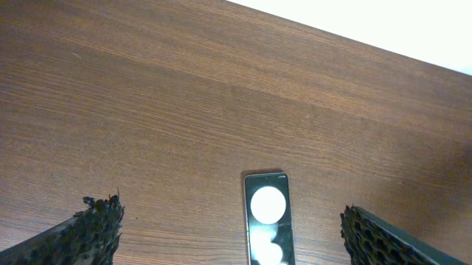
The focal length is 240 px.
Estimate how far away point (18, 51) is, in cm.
34.2
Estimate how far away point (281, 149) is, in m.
0.39
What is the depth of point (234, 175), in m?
0.37
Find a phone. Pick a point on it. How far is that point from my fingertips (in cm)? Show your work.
Where the fingertips would meet: at (233, 217), depth: about 9.5 cm
Phone: at (266, 186), depth: about 37.4 cm
Ahead = object depth - fingertip depth = 37.4 - 9.5 = 27.9 cm
Right of the fingertips: about 4.8 cm
Down from the fingertips: about 5.0 cm
Total distance = sqrt(ahead^2 + right^2 + down^2) = sqrt(27.9^2 + 4.8^2 + 5.0^2) = 28.7 cm
